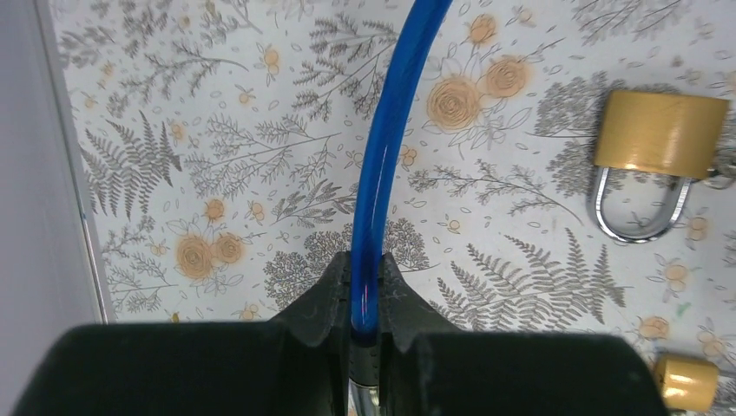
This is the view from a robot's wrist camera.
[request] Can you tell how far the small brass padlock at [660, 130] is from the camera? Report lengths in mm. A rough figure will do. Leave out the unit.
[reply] 236
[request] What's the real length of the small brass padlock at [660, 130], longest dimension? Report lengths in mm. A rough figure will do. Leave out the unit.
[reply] 98
